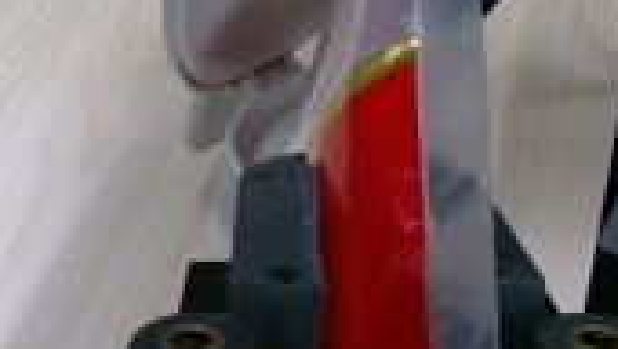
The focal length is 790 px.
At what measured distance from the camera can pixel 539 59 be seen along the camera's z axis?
45.5 cm

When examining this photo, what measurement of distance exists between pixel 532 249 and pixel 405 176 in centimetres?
31.8

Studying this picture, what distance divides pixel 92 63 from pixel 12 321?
0.455ft

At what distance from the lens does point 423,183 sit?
0.279 feet

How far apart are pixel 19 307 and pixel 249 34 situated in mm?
156

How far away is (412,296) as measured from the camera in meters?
0.082

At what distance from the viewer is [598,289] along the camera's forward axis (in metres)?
0.480

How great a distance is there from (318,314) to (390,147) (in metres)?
0.021

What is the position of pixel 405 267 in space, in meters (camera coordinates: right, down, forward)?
(0.010, 0.010, 0.083)

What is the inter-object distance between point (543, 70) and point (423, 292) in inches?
15.59

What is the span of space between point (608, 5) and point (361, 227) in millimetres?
448

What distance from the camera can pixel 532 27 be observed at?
0.467 m

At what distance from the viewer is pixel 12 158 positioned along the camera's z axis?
0.361m

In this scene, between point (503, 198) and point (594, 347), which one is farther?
point (503, 198)

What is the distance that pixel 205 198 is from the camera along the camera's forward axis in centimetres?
36.8

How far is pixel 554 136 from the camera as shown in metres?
0.428

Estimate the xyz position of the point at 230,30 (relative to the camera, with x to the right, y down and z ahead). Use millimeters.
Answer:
(-25, -46, 256)

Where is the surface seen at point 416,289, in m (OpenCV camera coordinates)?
(0.011, 0.012, 0.082)

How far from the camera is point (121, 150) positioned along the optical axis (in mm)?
374

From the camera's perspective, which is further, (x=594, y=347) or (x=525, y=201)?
(x=525, y=201)
